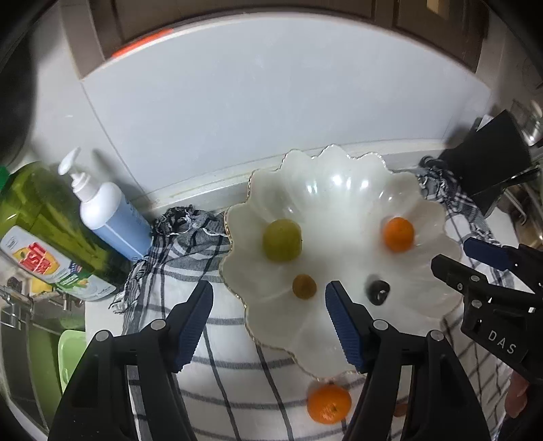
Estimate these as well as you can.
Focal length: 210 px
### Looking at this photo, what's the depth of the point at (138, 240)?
Roughly 23.0 cm.

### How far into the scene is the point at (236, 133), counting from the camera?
Around 23.0 cm.

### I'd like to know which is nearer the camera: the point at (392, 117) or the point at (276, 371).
Should be the point at (276, 371).

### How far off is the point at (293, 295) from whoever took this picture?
Around 22.8 cm.

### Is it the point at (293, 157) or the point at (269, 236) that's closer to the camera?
The point at (269, 236) is nearer.

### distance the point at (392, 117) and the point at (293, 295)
30.8 cm or so.

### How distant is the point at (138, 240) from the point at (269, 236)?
16.8 cm or so.

